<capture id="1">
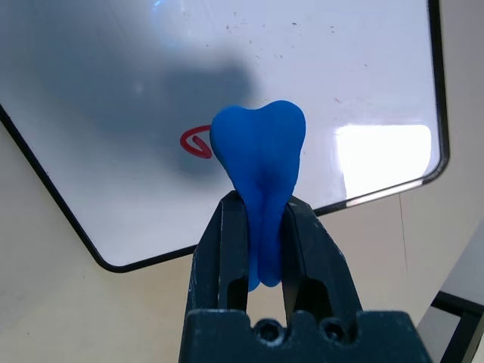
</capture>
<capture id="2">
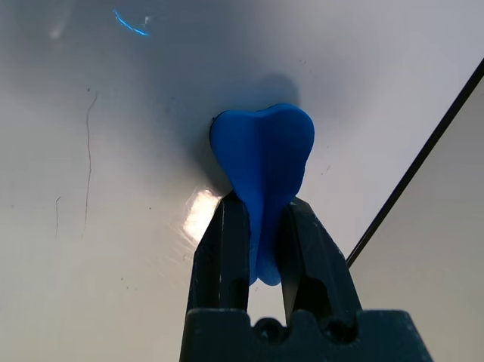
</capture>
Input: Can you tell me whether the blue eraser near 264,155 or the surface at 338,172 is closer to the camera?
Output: the blue eraser near 264,155
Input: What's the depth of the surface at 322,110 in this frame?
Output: 4.5 inches
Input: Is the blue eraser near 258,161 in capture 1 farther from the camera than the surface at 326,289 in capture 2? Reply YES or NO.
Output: YES
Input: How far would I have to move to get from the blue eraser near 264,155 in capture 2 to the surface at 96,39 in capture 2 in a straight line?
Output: 2.5 inches
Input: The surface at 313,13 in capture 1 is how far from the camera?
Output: 5.5 inches
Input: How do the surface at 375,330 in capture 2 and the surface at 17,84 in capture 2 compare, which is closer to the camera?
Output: the surface at 375,330 in capture 2
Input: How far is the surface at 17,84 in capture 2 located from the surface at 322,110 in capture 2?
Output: 4.1 inches
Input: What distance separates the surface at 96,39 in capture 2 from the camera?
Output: 3.6 inches
